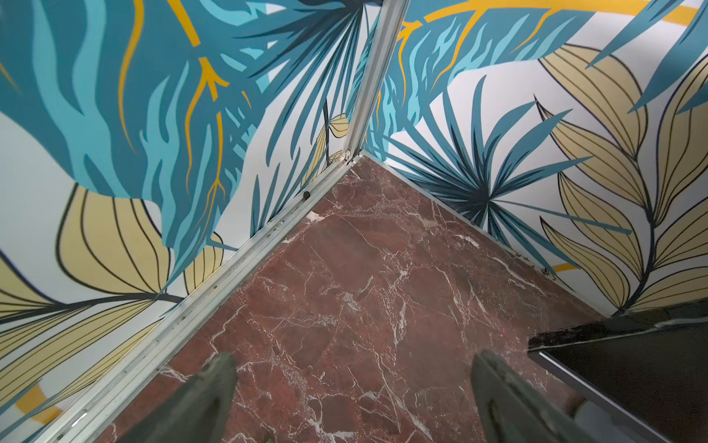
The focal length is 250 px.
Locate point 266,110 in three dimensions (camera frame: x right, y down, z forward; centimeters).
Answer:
(-10.3, -12.1, 29.2)

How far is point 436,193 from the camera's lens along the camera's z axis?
0.580 metres

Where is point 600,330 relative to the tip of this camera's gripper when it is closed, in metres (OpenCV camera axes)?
(0.170, 0.020, 0.075)

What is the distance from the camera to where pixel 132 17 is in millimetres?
146

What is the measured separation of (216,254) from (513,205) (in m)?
0.553

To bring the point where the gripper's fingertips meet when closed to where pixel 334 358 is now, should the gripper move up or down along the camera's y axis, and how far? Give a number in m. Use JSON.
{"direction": "down", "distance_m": 0.121}

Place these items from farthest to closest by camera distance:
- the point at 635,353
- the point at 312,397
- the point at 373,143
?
the point at 373,143 → the point at 312,397 → the point at 635,353

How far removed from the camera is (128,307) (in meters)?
0.277

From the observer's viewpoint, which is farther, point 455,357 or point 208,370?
point 455,357

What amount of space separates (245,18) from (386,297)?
1.188ft

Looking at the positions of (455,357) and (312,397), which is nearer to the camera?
(312,397)

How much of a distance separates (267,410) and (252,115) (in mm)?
313

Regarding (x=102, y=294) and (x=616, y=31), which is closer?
(x=102, y=294)

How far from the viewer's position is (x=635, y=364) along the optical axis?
165 mm

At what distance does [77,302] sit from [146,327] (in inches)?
4.75

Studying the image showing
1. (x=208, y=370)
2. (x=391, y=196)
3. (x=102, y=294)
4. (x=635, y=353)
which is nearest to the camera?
(x=208, y=370)

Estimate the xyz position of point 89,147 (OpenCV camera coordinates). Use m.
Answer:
(-0.175, -0.045, 0.163)

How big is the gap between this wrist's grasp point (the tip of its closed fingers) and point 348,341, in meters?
0.274

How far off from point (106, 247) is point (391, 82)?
0.484m

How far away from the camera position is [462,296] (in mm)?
437

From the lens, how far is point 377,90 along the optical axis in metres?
0.502

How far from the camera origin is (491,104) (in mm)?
424

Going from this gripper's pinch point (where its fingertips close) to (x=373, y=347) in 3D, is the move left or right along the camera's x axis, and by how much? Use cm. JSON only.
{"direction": "right", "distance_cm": 2.9}

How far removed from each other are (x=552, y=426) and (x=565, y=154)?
1.603ft

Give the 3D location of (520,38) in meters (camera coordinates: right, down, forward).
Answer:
(0.242, -0.247, 0.359)

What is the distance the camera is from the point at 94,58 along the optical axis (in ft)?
0.464

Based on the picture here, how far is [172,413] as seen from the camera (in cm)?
6.5
